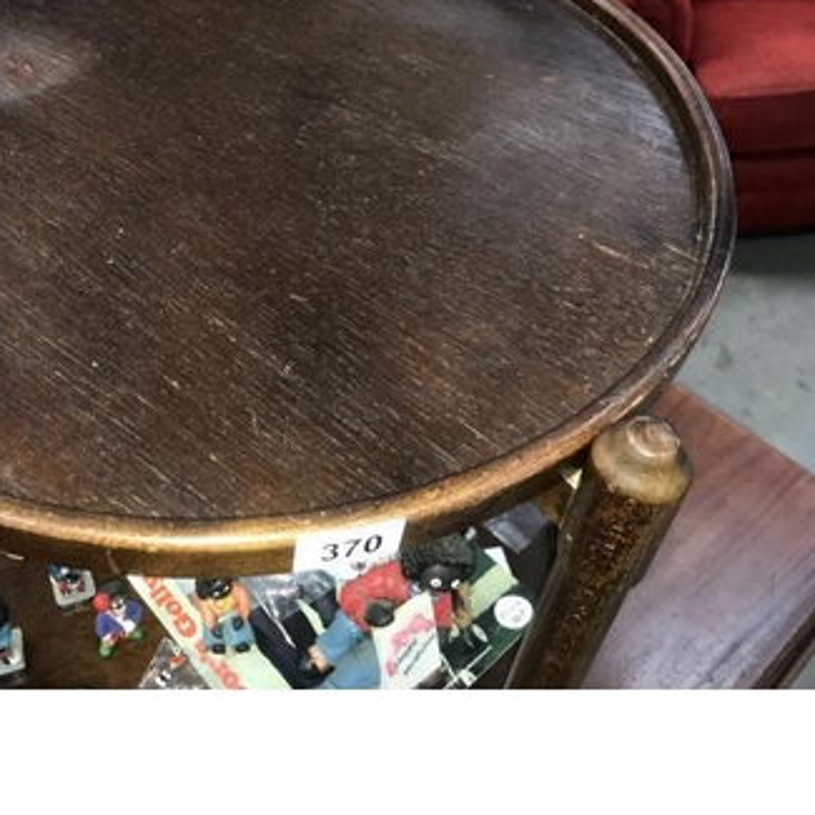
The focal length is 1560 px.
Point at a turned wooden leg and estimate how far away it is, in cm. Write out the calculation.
Pixel: (603, 547)
Endpoints: (537, 688), (663, 422)
Apparent size = √((663 - 537)² + (688 - 422)²) = 294 px
Physical size ≈ 14.6 cm
Depth = focal length × physical size / apparent size = 1560 × 14.6 / 294 = 77.5 cm
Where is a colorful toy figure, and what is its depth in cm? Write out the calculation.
Pixel: (384, 603)
Endpoints: (307, 670), (470, 545)
Apparent size = √((470 - 307)² + (670 - 545)²) = 205 px
Physical size ≈ 14.5 cm
Depth = focal length × physical size / apparent size = 1560 × 14.5 / 205 = 110.3 cm
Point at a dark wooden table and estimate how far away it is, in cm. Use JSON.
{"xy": [206, 226], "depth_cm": 89.0}
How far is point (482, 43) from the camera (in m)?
1.013
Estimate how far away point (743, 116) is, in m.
1.500
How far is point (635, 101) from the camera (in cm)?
97.1
